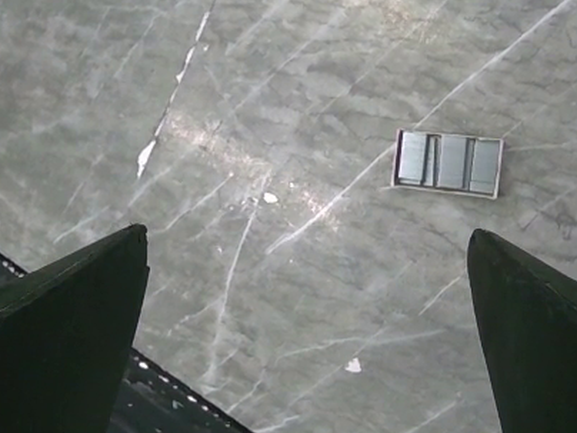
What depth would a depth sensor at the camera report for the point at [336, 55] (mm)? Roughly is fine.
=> 304 millimetres.
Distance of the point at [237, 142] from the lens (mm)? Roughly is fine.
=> 332 millimetres.
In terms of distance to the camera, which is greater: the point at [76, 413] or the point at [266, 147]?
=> The point at [266, 147].
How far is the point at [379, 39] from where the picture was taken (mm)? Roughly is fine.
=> 294 millimetres.
